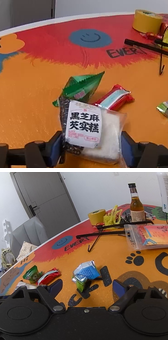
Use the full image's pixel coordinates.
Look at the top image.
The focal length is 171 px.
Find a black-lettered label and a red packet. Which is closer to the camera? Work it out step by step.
Black-lettered label: at (87, 124), depth ≈ 14.0 cm
Red packet: at (114, 98), depth ≈ 21.1 cm
Comparison: 14.0 < 21.1
Answer: black-lettered label
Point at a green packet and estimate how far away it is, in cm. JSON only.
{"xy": [82, 87], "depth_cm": 18.9}
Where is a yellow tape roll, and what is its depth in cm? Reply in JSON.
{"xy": [146, 21], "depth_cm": 40.0}
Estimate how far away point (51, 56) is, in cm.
29.3
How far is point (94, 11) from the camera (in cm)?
120.6
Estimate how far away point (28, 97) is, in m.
0.220
